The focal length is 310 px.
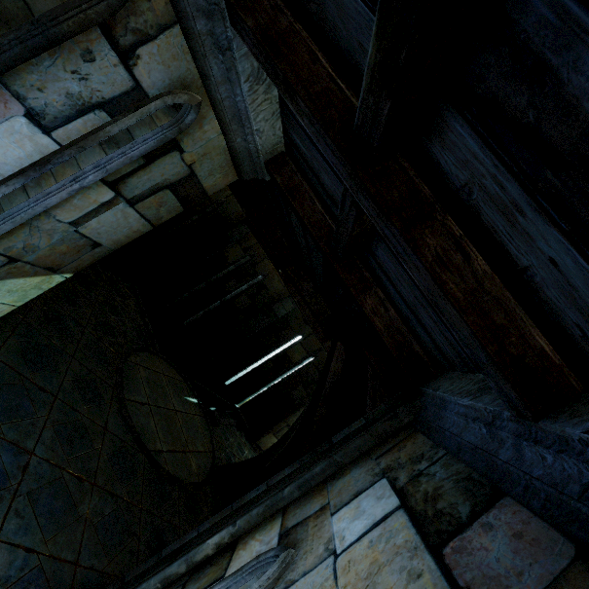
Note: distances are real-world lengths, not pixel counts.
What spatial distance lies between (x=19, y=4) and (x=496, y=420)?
135 inches

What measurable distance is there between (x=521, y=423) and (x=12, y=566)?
4449 millimetres

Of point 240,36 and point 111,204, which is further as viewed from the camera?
point 111,204

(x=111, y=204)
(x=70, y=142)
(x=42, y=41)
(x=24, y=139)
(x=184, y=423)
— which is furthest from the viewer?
(x=184, y=423)

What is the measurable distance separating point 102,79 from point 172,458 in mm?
6369

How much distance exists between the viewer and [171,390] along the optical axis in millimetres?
7848

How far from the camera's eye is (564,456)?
1.17m

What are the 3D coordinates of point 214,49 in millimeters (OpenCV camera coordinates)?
(-581, -1792, 2293)

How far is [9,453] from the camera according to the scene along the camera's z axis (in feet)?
11.5

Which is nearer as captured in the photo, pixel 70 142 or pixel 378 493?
pixel 378 493

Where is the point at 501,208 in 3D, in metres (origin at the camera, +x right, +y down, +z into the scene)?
(0.86, -0.35, 1.28)

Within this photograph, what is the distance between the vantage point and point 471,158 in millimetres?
1275

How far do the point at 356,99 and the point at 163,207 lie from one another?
263 centimetres

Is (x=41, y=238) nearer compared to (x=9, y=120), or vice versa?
(x=9, y=120)

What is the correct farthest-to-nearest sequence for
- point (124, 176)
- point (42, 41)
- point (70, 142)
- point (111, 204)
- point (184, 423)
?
point (184, 423), point (111, 204), point (124, 176), point (70, 142), point (42, 41)

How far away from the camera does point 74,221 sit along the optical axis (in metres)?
3.04

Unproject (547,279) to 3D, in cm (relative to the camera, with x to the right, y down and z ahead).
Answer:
(104, -6, 127)

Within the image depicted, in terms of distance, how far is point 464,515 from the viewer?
4.48 feet

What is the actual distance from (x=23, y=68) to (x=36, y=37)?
23cm

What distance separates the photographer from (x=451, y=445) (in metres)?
1.95

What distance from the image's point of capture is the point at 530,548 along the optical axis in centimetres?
105

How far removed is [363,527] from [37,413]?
443 centimetres

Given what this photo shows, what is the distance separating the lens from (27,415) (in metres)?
3.96
